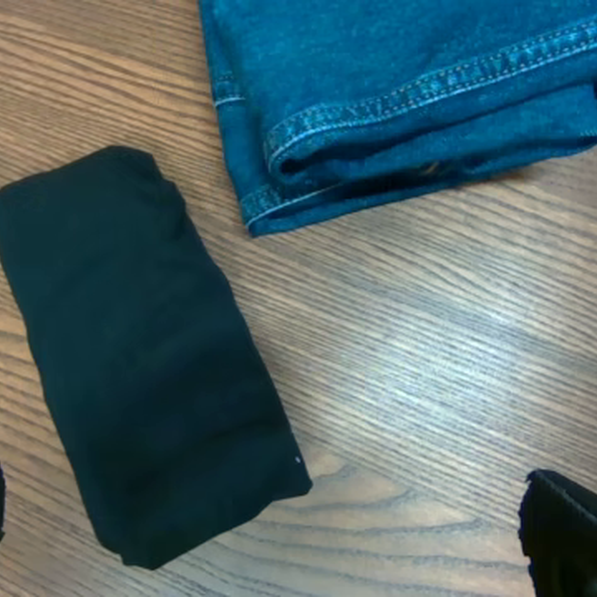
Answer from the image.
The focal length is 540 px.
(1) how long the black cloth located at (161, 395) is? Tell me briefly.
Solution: My estimate is 0.185 m.
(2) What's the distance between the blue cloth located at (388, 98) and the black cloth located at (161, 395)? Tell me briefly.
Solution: Best guess: 0.157 m.
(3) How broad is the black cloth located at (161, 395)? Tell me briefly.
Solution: I'd say 0.099 m.
